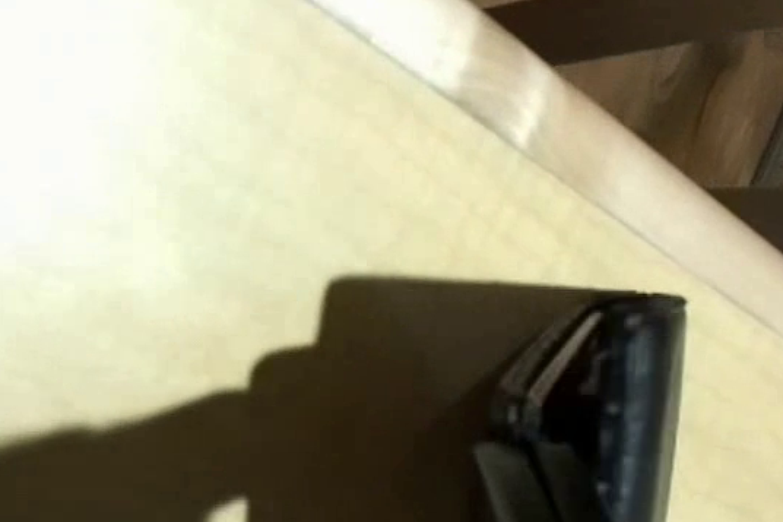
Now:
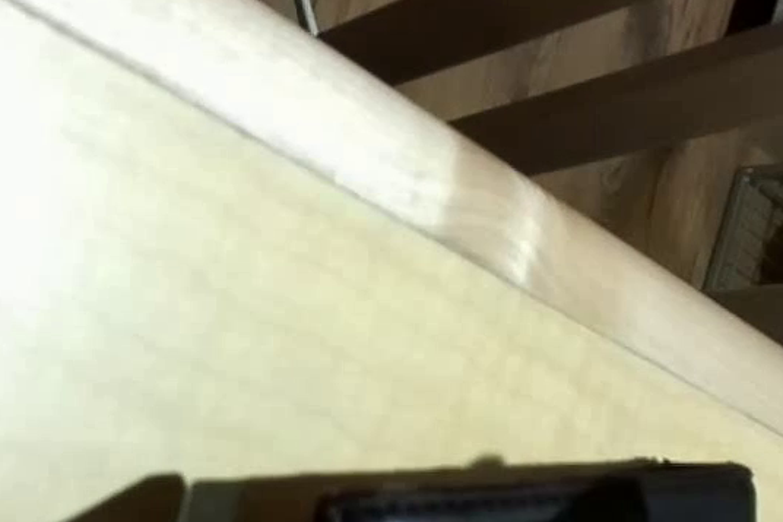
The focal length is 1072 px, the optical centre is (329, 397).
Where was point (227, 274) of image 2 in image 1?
[277, 110]
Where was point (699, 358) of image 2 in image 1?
[674, 230]
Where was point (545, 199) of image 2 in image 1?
[552, 77]
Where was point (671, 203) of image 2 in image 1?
[719, 118]
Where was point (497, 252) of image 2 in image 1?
[503, 117]
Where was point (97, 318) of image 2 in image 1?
[172, 134]
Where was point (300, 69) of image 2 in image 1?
out of view
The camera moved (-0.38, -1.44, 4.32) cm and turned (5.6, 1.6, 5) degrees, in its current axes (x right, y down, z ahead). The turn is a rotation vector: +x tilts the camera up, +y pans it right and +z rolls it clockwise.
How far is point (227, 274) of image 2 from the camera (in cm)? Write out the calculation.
Same point in image 1: (277, 110)
Lens distortion: small
Without the rotation = (277, 110) rotated by (-5.6, -1.6, -5) degrees = (228, 226)
Shift in y = 226 − 274 = -48 px
Pixels from centre = 226 − 397 = -171 px
Depth = (focal length × move down − pixels from centre × move ahead) ÷ shift = (1072 × (-1.44) − (-171) × 4.32) ÷ (-48) = (-1543.68 − (-738.72)) ÷ (-48) = -804.96 ÷ (-48) = 16.8 cm
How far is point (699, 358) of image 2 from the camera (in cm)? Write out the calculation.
Same point in image 1: (674, 230)
Lens distortion: small
Without the rotation = (674, 230) rotated by (-5.6, -1.6, -5) degrees = (627, 309)
Shift in x = 627 − 699 = -72 px
Pixels from centre = 627 − 329 = 298 px
Depth = (focal length × move right − pixels from centre × move ahead) ÷ shift = (1072 × (-0.38) − 298 × 4.32) ÷ (-72) = (-407.36 − 1287.36) ÷ (-72) = -1694.72 ÷ (-72) = 23.5 cm
